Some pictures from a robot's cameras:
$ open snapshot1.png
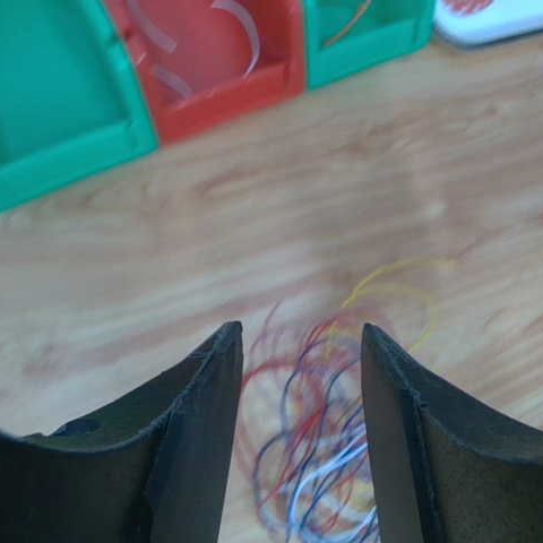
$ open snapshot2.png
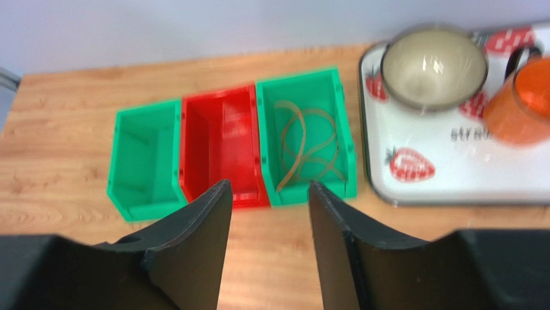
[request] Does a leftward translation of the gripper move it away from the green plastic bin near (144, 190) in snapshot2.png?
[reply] no
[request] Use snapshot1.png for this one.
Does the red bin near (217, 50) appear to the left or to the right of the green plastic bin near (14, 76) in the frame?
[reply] right
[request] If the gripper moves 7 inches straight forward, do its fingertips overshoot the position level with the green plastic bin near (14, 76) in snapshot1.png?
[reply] no
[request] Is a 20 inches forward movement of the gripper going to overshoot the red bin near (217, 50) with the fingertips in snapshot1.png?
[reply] yes
